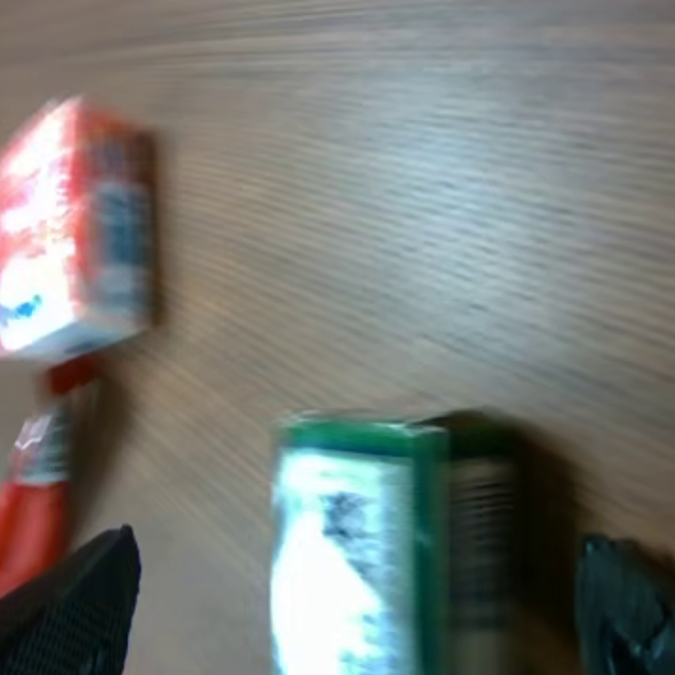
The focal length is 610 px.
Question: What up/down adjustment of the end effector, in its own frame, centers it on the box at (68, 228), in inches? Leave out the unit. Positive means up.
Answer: 1.0

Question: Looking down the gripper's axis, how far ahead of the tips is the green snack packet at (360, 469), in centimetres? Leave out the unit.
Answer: 0.8

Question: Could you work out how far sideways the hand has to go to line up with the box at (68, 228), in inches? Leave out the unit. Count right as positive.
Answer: -3.4

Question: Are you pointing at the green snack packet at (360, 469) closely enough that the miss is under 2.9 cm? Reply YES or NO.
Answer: YES

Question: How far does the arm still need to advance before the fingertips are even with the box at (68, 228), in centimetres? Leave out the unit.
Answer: 10.5

